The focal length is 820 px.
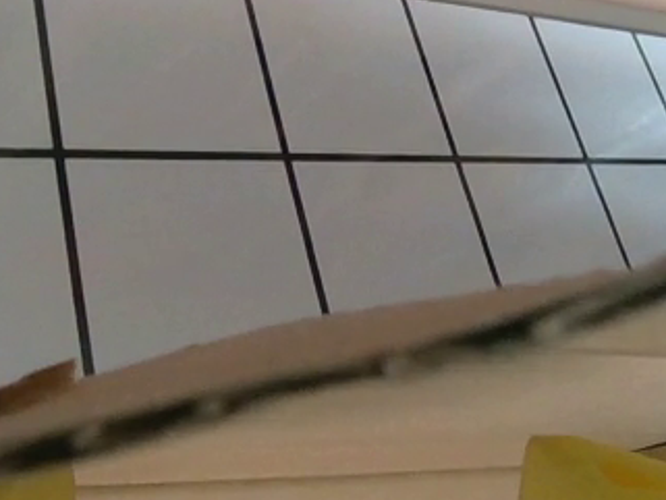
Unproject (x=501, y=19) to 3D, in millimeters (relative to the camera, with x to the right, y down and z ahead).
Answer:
(98, -135, 478)

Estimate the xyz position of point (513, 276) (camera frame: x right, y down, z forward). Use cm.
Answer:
(8.6, 1.2, 40.3)

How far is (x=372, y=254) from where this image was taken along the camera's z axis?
36.1cm

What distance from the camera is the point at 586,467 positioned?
0.271 feet

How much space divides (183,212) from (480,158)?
172mm

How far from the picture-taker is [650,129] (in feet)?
1.693

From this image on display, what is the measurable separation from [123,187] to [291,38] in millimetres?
122

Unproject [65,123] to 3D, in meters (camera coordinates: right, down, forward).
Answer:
(-0.102, -0.048, 0.303)

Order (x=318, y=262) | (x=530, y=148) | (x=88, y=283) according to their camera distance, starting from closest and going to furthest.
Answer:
(x=88, y=283) < (x=318, y=262) < (x=530, y=148)

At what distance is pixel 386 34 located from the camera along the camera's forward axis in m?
0.419

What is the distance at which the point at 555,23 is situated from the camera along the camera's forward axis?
1.657 ft

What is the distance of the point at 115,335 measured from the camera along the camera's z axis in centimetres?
28.6

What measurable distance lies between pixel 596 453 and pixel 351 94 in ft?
1.034

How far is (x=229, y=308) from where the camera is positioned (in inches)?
12.36

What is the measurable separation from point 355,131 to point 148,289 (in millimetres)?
134

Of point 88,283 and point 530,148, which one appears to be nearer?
point 88,283

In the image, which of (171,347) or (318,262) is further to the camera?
(318,262)

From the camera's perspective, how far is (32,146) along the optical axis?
0.293 metres

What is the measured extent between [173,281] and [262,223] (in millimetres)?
49

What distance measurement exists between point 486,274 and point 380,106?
0.094m

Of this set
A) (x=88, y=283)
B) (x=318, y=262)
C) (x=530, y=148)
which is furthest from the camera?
(x=530, y=148)

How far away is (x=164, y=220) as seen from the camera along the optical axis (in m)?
0.312
